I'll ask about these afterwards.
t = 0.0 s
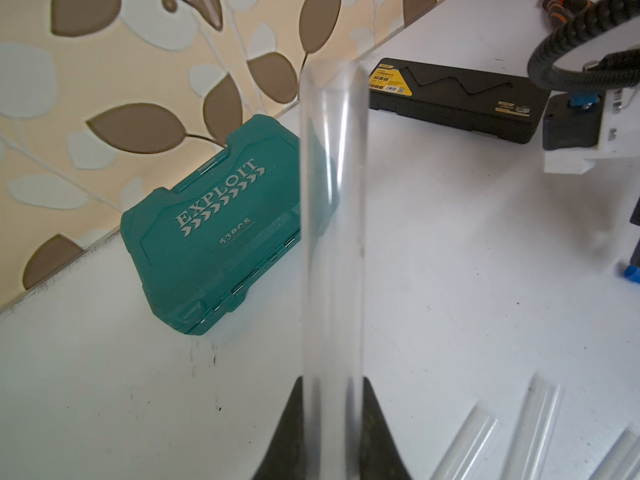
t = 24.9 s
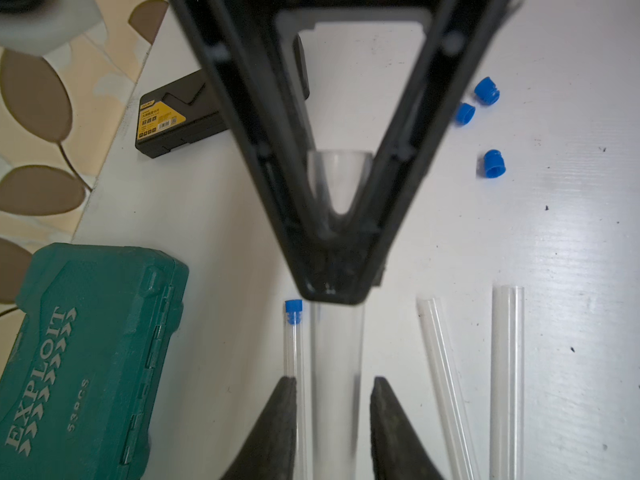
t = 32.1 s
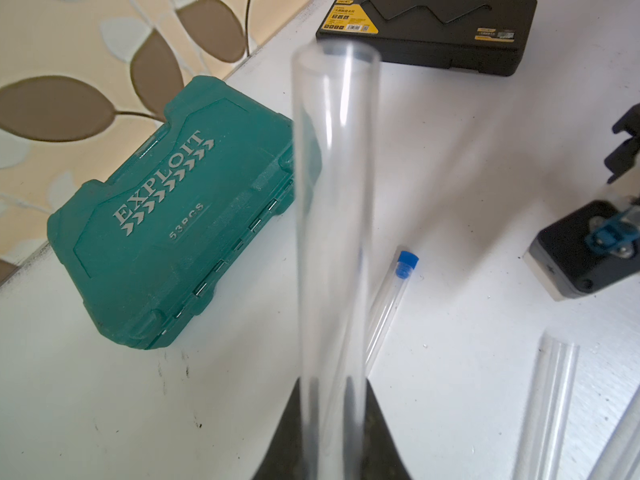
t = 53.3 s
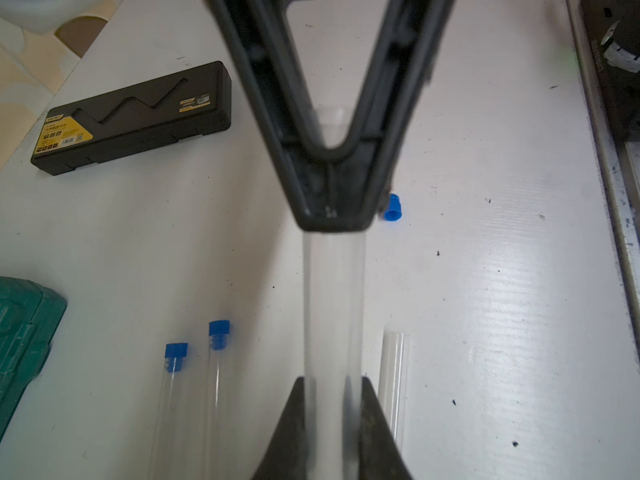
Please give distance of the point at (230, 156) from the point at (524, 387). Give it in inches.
13.0 inches
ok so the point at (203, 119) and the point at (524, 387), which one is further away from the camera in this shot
the point at (203, 119)
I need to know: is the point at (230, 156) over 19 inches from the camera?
no
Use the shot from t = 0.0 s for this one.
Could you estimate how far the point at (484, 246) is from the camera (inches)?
10.7 inches
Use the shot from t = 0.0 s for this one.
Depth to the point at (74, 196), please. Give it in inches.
15.5 inches
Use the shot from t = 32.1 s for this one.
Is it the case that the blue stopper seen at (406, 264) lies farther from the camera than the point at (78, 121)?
no
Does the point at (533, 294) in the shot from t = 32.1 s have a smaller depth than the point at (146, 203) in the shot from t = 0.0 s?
yes
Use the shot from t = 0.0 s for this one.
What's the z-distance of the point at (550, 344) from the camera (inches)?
8.6 inches
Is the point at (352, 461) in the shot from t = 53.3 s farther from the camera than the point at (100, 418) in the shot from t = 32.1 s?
no
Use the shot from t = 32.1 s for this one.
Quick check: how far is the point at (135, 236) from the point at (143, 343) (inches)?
3.5 inches
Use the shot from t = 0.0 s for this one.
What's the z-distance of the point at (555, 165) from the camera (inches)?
8.2 inches
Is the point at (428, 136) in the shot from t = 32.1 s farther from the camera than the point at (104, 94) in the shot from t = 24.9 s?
no
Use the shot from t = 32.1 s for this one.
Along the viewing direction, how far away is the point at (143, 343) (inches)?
9.1 inches
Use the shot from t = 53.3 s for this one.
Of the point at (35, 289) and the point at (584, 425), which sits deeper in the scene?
the point at (35, 289)
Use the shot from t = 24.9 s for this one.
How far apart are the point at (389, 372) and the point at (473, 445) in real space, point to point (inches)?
2.8 inches
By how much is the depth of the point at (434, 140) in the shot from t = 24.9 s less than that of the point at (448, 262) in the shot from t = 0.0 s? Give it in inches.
8.5 inches
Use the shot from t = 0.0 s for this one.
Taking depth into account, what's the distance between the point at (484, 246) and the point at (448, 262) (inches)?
1.6 inches
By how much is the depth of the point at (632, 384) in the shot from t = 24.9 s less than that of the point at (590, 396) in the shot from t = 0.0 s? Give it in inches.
1.2 inches
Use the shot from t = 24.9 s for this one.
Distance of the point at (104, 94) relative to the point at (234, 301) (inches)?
16.2 inches
